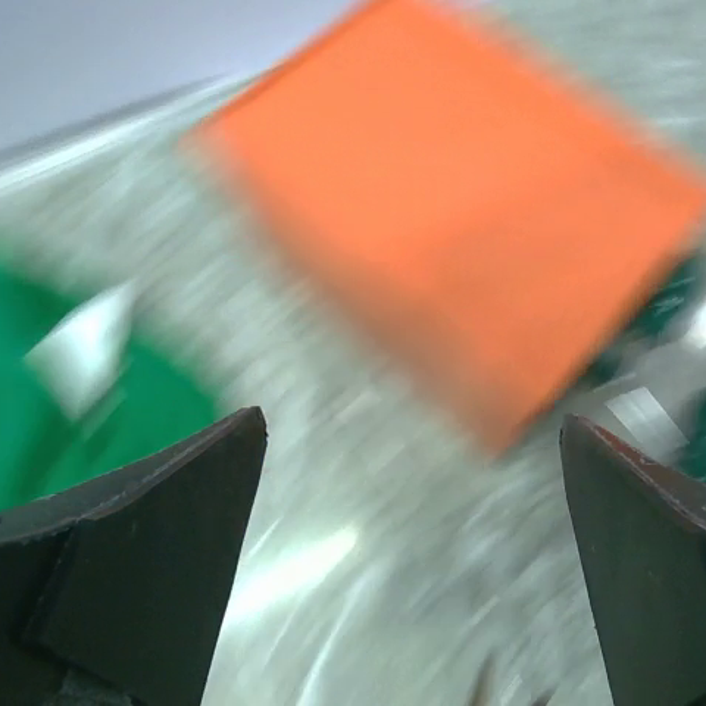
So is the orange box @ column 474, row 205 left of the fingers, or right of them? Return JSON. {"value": "right"}
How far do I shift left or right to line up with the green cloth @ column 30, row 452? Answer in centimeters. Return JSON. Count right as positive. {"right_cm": -23.5}
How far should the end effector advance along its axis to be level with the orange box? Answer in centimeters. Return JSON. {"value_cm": 16.6}
